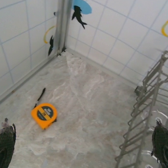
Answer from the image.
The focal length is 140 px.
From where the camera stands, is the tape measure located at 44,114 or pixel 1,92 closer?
the tape measure located at 44,114
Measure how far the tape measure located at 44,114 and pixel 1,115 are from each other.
about 10.7 cm
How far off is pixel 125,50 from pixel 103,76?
about 11.7 cm
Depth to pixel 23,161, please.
about 30.7 cm
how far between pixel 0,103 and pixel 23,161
about 20.0 cm
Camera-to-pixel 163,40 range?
about 40.4 cm
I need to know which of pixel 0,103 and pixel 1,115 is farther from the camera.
pixel 0,103
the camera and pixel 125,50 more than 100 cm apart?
no
